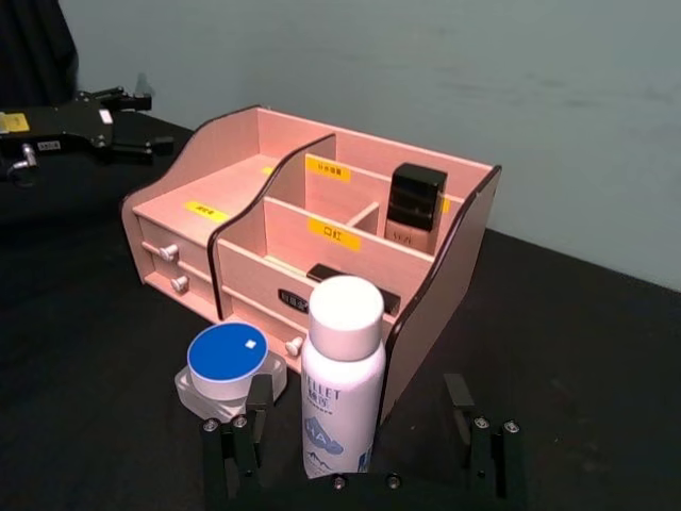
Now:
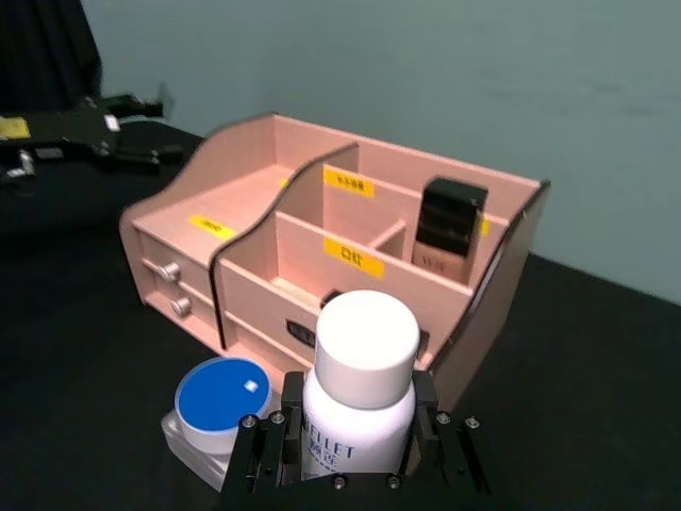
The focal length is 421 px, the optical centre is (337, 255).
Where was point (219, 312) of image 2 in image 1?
[217, 286]
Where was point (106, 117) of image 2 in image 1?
[101, 111]
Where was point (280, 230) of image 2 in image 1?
[268, 213]
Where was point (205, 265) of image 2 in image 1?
[204, 245]
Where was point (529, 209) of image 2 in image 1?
[482, 189]
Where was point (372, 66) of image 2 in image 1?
[346, 60]
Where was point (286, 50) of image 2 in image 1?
[264, 44]
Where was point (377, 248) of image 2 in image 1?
[354, 226]
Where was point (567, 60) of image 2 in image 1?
[519, 57]
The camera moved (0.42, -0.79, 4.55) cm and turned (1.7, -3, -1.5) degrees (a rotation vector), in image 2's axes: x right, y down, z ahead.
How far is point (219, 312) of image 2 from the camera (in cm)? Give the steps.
Match in image 1: (217, 286)
Lens distortion: small
With the camera's turn undone = (217, 286) rotated by (-1.7, 3, 1.5) degrees = (239, 295)
Disparity in x = 239 - 219 = 20 px
Pixels from centre = 239 - 337 = -98 px
Depth = (focal length * move right - pixels from centre * move ahead) / disparity = (421 * 0.42 - (-98) * 4.55) / 20 = (176.82 - (-445.9)) / 20 = 622.72 / 20 = 31.1 cm
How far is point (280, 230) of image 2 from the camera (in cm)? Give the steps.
Match in image 1: (268, 213)
Lens distortion: small
With the camera's turn undone = (268, 213) rotated by (-1.7, 3, 1.5) degrees = (292, 224)
Disparity in x = 292 - 280 = 12 px
Pixels from centre = 292 - 337 = -45 px
Depth = (focal length * move right - pixels from centre * move ahead) / disparity = (421 * 0.42 - (-45) * 4.55) / 12 = (176.82 - (-204.75)) / 12 = 381.57 / 12 = 31.8 cm
